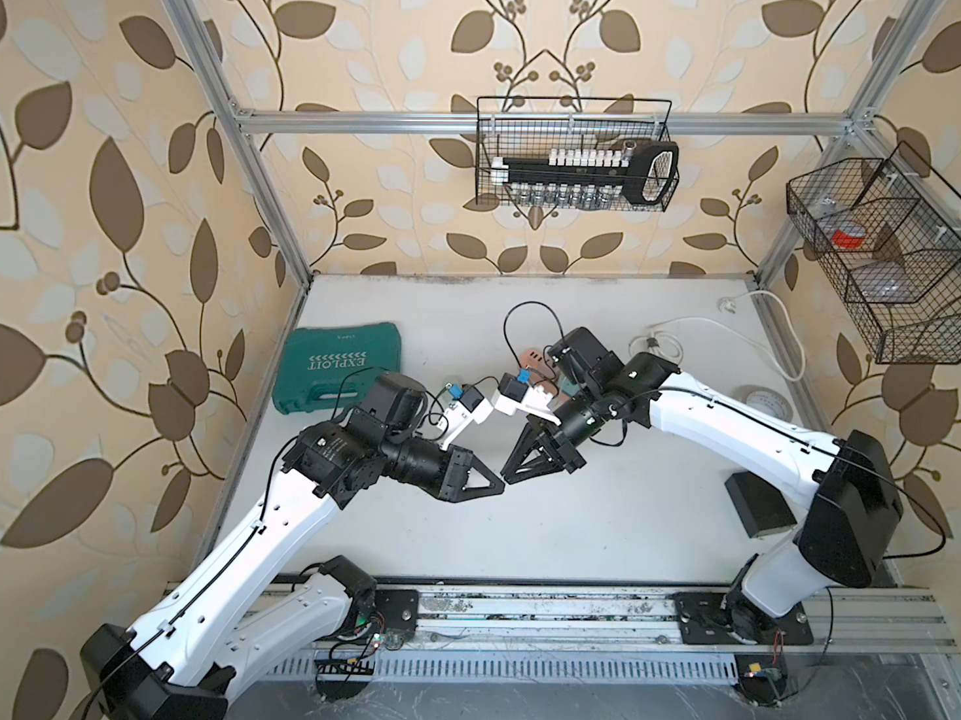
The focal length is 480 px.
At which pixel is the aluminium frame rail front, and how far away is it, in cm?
(448, 634), 73.7 cm
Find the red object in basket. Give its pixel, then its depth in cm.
(842, 239), 81.7 cm
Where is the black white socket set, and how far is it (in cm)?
(642, 172), 85.5 cm
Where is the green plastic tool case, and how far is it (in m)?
(315, 370), 0.995 m
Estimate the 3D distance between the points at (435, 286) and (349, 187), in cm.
30.6
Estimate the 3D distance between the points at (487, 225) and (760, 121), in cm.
59.3
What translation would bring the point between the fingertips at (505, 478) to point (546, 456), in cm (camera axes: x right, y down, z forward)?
5.4, -3.3, -1.3
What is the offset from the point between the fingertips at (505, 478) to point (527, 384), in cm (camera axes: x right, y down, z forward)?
2.8, -13.1, -2.4
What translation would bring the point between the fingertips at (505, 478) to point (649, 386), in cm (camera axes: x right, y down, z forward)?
16.9, -13.8, -9.4
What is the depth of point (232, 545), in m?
0.442
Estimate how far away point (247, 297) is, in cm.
103.0
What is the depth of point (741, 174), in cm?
103.7
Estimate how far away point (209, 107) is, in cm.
89.8
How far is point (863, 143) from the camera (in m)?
0.907
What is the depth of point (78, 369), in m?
0.622
